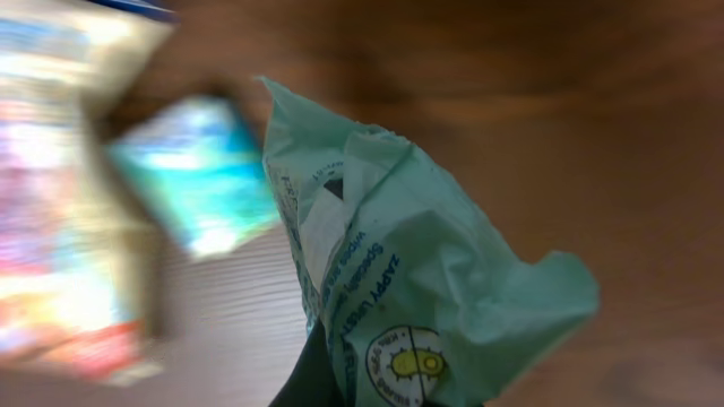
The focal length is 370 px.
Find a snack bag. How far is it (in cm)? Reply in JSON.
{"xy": [187, 157], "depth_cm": 19.1}
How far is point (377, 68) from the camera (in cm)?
22.1
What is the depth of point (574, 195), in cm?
24.1
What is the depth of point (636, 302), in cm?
25.5
